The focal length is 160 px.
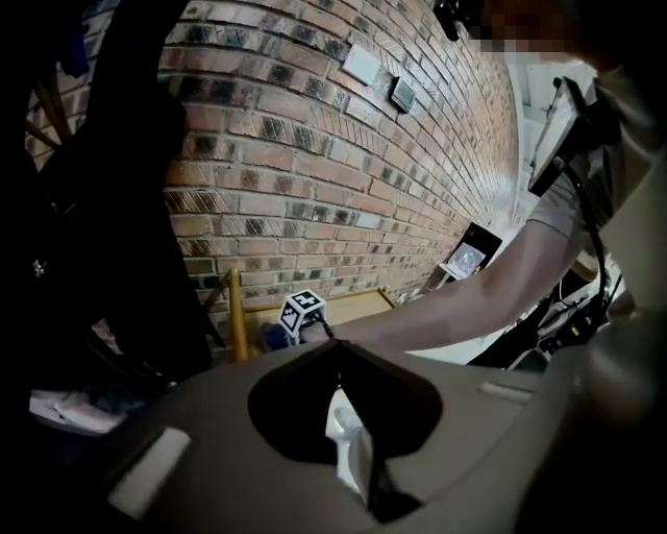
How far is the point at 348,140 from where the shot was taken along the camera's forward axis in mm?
343

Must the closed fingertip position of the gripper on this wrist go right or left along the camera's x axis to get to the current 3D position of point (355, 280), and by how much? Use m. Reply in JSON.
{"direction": "right", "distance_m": 0.084}

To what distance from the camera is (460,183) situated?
71.6 centimetres

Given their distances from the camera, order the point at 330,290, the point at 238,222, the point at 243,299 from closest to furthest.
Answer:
the point at 238,222, the point at 243,299, the point at 330,290

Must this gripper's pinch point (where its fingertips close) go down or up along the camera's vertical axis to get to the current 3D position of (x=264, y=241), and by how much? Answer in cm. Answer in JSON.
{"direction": "up", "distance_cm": 11.8}

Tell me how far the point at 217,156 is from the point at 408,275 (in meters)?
1.173

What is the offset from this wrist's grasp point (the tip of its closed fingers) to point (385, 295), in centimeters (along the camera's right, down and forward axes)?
(22.9, 10.0, 64.3)

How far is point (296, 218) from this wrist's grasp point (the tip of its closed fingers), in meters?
0.378

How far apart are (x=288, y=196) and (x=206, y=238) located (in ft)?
0.754

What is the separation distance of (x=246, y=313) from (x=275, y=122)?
0.518 metres

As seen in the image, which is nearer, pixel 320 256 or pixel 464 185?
pixel 320 256

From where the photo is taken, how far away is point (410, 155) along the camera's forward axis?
1.498 feet

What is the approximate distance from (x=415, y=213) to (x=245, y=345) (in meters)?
0.790

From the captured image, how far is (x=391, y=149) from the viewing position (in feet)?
1.354

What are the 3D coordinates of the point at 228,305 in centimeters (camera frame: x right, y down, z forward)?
(-37.2, 13.9, 47.0)

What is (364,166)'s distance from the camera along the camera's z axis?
412 mm

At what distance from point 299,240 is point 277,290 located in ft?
0.694

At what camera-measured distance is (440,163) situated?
0.546 meters

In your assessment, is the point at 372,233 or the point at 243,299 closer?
the point at 243,299

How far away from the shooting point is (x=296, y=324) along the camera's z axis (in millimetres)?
309

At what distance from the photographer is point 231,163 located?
261 mm

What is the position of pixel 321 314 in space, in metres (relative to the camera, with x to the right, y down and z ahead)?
(-0.036, 0.115, 0.352)

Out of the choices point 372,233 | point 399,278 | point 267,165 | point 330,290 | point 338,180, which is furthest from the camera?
point 399,278

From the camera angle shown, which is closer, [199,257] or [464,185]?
[199,257]

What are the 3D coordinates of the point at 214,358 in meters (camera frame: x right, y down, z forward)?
(-0.600, 0.458, 0.587)

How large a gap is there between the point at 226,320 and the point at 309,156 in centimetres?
60.9

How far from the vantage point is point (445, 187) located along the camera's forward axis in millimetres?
671
